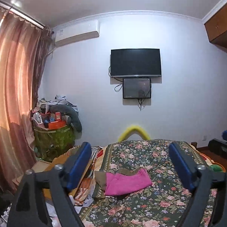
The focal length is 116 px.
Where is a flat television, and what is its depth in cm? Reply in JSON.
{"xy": [135, 62], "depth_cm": 156.9}
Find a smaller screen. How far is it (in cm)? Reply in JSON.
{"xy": [137, 88], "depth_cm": 160.7}
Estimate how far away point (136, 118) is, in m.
1.751
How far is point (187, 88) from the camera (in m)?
1.664
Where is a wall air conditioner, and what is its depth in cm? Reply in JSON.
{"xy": [76, 34], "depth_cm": 143.5}
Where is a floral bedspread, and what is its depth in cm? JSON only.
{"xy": [148, 202], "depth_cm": 37.9}
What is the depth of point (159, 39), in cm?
156.0
